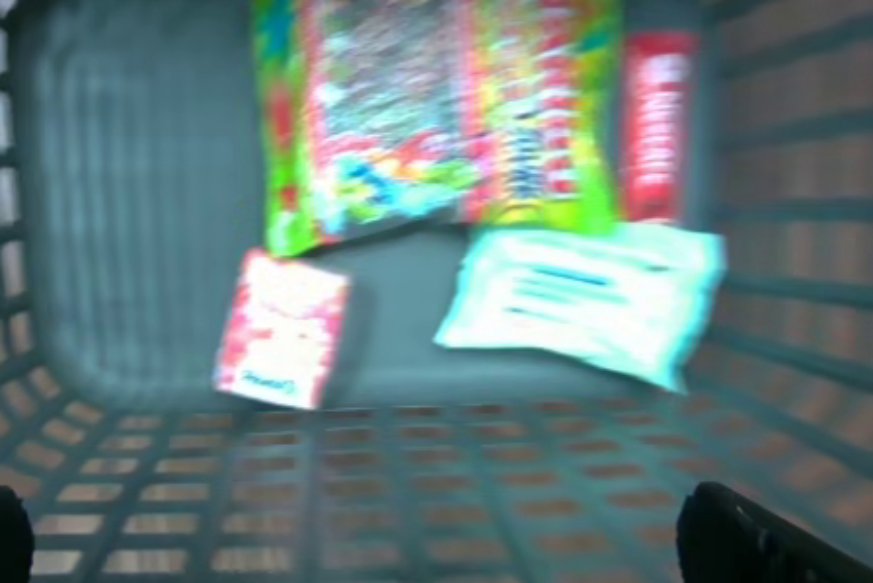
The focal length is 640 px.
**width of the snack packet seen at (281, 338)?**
Best guess: 5.4 centimetres.

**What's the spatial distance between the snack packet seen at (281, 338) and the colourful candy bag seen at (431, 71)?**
Roughly 14.6 centimetres.

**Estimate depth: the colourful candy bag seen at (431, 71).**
That's 29.8 centimetres.

